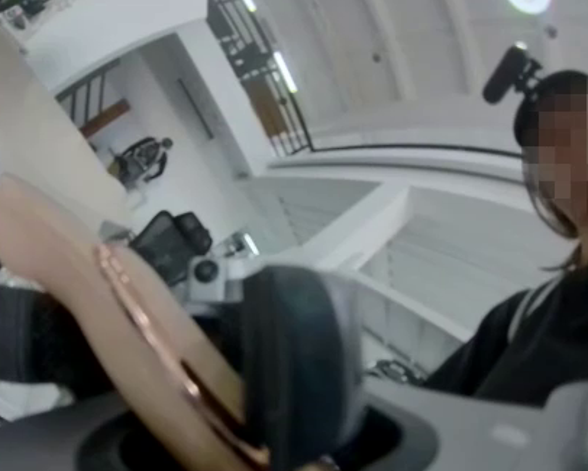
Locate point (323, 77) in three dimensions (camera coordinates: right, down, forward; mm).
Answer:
(873, -4132, 5248)

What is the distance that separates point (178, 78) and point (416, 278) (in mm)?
4520

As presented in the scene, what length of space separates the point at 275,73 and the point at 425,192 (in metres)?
3.361

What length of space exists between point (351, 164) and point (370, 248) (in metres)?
1.119

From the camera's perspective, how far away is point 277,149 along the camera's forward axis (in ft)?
12.472

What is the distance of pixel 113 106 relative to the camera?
1980 millimetres

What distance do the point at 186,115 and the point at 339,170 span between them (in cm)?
319.6

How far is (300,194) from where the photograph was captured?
2719mm

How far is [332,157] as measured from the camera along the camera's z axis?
2.274 metres

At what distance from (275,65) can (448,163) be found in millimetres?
3328

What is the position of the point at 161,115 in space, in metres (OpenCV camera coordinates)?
(-2.278, -2.256, 3.300)

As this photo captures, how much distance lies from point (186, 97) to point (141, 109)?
0.838m

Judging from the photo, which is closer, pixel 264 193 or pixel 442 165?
pixel 442 165

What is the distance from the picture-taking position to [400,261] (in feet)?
7.658

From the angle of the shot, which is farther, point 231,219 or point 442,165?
point 231,219

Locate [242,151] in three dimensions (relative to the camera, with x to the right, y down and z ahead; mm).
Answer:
(-753, -1301, 3215)

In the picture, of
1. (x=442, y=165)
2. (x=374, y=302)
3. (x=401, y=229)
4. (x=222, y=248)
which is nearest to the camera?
(x=374, y=302)

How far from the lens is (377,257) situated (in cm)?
242.3

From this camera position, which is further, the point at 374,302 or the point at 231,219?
the point at 231,219

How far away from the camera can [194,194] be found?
4.058 m

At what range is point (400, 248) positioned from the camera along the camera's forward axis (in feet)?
7.321

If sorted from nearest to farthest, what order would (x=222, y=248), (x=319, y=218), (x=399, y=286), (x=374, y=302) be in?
(x=374, y=302), (x=399, y=286), (x=319, y=218), (x=222, y=248)

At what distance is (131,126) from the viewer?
3.045 metres
